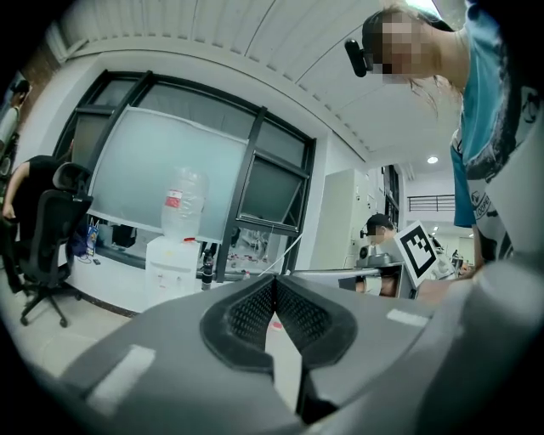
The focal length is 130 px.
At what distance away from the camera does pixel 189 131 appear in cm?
108.8

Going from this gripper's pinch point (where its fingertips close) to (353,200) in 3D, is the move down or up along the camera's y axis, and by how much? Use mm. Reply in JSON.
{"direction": "up", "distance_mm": 200}

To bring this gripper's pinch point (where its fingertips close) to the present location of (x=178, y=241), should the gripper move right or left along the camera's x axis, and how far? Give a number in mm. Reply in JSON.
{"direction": "left", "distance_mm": 571}

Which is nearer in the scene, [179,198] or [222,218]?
[179,198]

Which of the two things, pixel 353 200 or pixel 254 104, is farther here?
pixel 254 104

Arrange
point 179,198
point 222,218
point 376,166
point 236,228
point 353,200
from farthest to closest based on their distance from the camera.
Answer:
point 376,166 > point 236,228 > point 222,218 > point 353,200 > point 179,198

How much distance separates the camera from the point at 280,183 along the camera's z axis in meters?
1.65

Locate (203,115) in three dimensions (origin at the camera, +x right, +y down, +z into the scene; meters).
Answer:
(-0.837, -1.189, 1.195)

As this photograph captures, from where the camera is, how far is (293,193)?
1767 millimetres

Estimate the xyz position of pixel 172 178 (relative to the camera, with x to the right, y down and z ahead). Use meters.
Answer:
(-0.588, -0.213, 0.624)

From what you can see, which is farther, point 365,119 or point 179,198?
point 365,119

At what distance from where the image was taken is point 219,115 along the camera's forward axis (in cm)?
128.4

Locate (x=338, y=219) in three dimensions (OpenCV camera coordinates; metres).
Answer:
(0.663, 0.046, 1.227)

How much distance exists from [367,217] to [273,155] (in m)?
1.30

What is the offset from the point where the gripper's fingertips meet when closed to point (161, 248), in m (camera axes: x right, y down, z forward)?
(-0.616, 0.127, 0.441)

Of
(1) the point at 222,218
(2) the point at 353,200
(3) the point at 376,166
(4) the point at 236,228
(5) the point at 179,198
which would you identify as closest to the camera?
(5) the point at 179,198

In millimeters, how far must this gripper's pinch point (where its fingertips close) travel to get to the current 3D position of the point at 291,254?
1695

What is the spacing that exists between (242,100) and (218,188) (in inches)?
47.86

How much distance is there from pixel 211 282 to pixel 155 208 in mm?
890

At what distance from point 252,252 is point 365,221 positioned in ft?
4.64

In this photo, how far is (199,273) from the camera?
1.17 metres

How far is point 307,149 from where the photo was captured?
1.91 m

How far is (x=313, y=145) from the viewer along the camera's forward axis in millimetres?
1819

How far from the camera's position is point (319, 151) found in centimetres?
170.9

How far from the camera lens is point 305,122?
1.55 m

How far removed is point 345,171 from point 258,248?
1419mm

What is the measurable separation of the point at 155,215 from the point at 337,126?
260.6 cm
